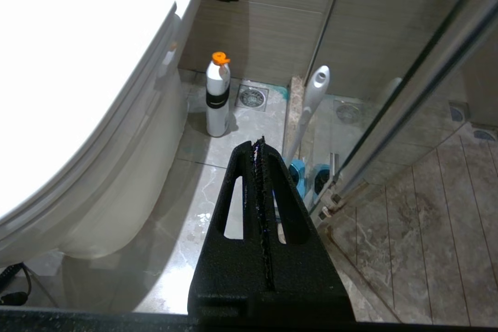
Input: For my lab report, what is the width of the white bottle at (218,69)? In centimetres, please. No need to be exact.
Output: 6 cm.
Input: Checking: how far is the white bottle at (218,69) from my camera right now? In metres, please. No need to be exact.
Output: 0.70 m.
